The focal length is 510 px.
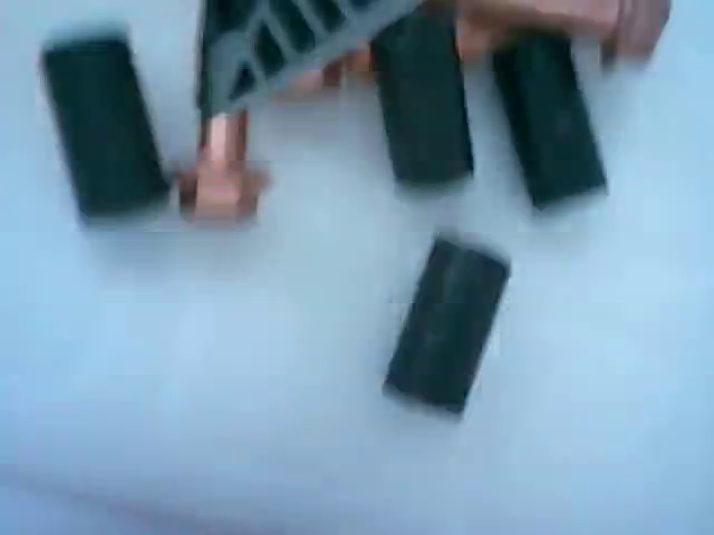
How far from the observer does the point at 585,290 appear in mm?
238

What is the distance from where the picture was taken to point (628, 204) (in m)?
0.24

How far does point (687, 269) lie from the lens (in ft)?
0.77

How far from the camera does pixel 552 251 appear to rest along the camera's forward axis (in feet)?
0.78

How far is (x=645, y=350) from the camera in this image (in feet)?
0.77

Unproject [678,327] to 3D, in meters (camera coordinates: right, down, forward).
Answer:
(0.151, 0.031, 0.234)

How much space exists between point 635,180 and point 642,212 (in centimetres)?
1.5

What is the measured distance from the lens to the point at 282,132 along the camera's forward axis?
0.25m

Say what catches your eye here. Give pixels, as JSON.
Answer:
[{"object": "sleeve", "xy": [446, 323]}, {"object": "bolt", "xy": [220, 184]}]

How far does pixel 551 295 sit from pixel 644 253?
0.05m

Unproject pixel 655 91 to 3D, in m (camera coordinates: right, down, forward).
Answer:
(0.140, -0.077, 0.233)

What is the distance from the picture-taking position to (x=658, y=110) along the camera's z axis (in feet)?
0.77

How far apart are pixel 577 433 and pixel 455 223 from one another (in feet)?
0.37

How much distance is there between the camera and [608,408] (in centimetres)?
23.8

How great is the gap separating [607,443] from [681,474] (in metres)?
0.04
